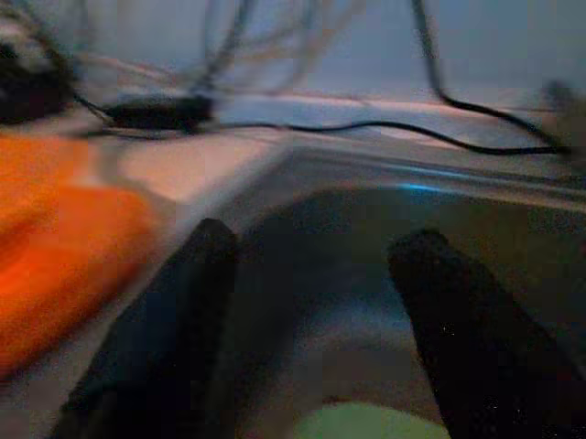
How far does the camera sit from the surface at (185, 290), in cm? 6.9 cm
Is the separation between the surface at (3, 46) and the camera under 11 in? No
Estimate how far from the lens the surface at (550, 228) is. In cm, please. 28.1 cm
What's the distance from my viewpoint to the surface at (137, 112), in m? 0.469 m
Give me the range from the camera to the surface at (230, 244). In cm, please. 9.6 cm
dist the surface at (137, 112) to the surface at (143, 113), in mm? 9 mm
